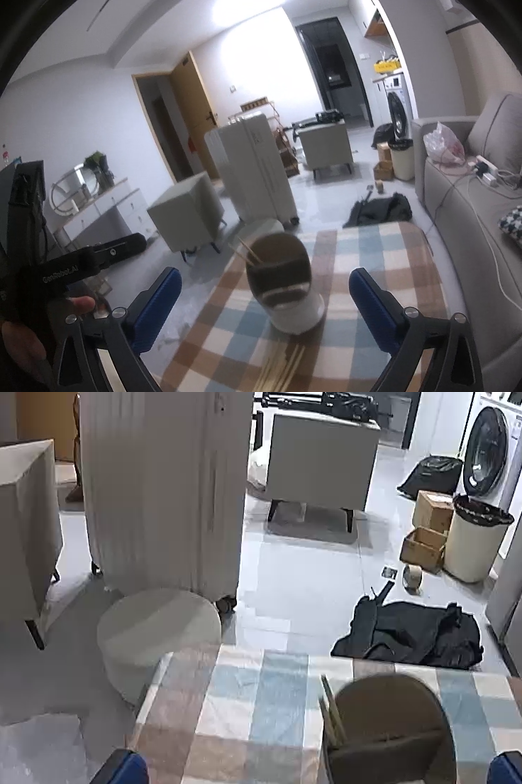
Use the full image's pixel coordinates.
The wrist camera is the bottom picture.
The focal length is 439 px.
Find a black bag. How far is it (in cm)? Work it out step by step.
Pixel: (409, 635)
Endpoints: (353, 618), (479, 632)
Size in the image = sqrt((479 - 353)**2 + (632 - 618)**2) = 127 px
True size ~ 36.0 cm
Depth = focal length * true size / size in the image = 439 * 36.0 / 127 = 124.4 cm
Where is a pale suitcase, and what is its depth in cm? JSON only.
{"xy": [167, 473], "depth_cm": 86.1}
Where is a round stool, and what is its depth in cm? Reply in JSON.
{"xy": [157, 631], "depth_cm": 87.0}
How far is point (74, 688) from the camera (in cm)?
92.4
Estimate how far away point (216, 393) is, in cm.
81.4
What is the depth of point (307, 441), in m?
1.59
